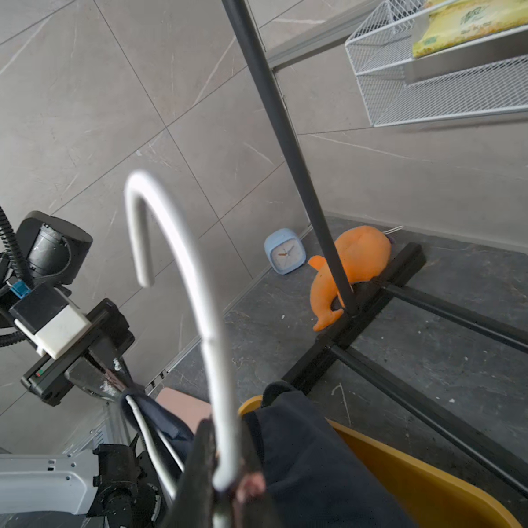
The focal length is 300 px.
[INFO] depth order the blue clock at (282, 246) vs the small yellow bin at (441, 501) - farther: blue clock
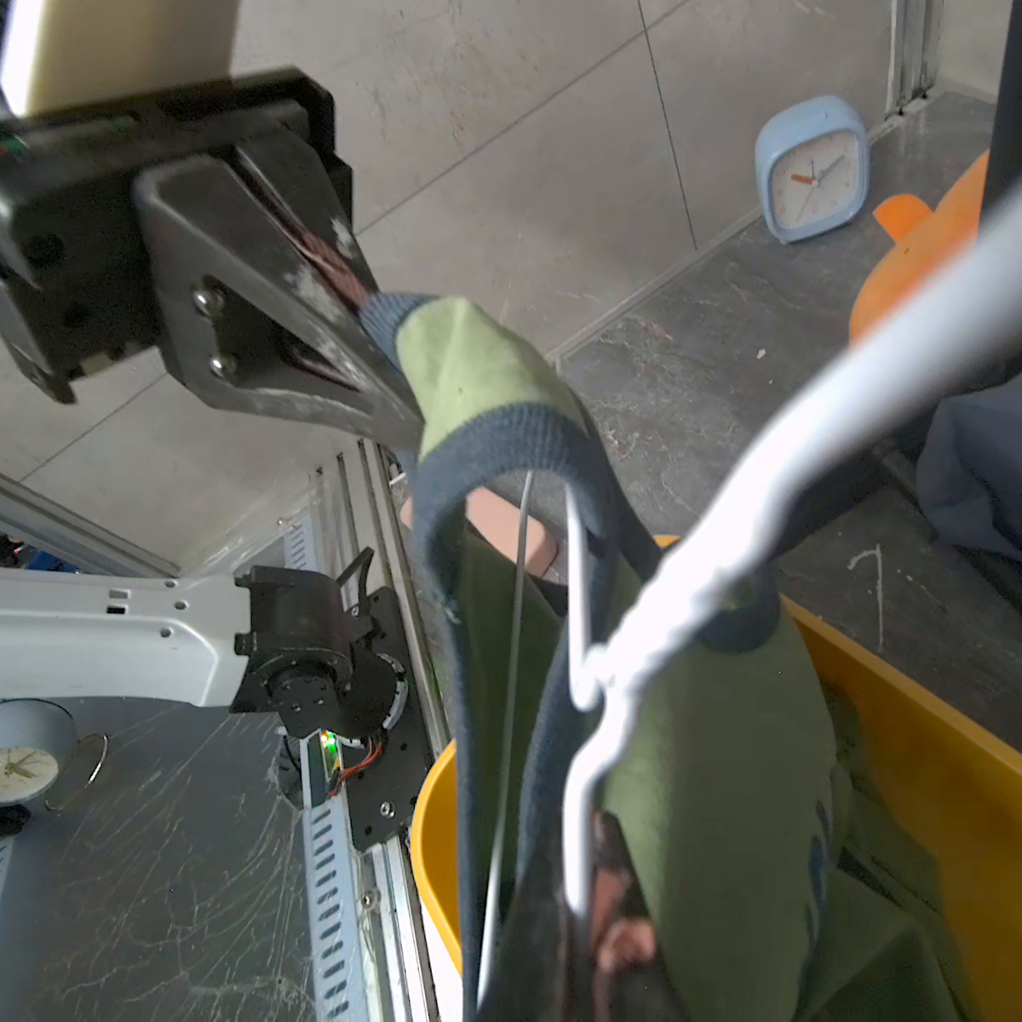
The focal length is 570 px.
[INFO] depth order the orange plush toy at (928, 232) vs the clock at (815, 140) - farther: clock
